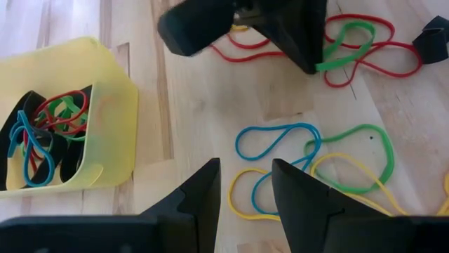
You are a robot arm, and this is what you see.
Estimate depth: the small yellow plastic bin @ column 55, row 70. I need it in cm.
22.4
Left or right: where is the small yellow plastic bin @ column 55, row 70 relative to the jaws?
left
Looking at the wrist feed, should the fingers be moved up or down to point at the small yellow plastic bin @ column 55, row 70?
up
